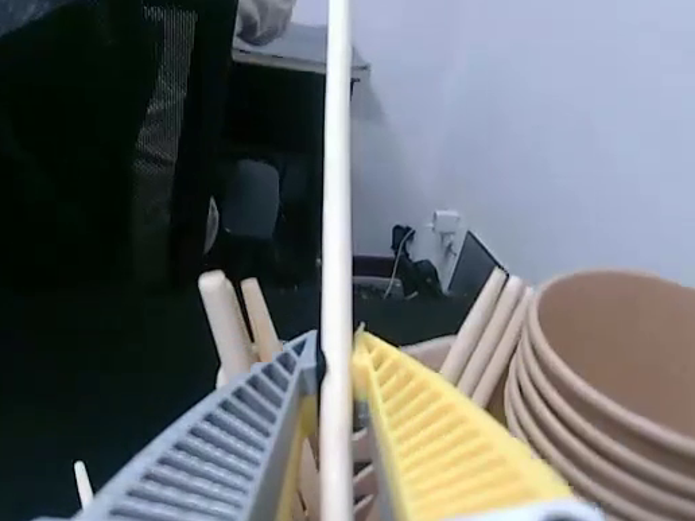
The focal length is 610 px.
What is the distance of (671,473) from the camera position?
12.5 cm

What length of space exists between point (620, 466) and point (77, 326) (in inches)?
14.20

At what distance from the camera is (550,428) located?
14.5 centimetres

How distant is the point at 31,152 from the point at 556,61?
961mm

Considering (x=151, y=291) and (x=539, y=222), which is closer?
(x=151, y=291)

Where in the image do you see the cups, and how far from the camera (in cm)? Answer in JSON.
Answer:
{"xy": [649, 366], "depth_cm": 18.4}

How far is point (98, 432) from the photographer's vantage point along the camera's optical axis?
0.333 meters

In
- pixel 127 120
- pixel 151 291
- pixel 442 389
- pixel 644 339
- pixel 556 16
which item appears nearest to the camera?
pixel 442 389

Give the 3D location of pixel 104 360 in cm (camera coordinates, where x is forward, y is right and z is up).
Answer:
(38.2, -14.8, -6.1)

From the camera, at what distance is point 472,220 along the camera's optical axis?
1.391 meters

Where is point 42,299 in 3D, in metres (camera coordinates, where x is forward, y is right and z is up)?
(0.426, -0.207, -0.026)

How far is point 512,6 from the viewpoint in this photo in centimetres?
128.2

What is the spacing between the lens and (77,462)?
310 mm

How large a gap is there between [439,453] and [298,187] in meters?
1.520

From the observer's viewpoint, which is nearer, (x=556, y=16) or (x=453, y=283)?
(x=556, y=16)

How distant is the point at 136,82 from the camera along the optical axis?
47.5 cm

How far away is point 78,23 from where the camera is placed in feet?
1.415

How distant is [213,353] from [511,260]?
0.934 metres
